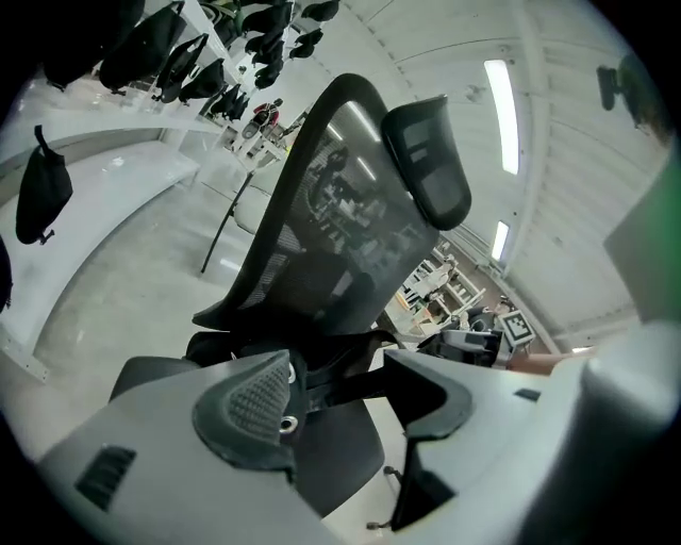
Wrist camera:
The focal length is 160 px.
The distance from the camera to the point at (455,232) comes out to 395 cm.
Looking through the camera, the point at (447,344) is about 27 cm away.
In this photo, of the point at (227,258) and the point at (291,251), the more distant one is the point at (227,258).
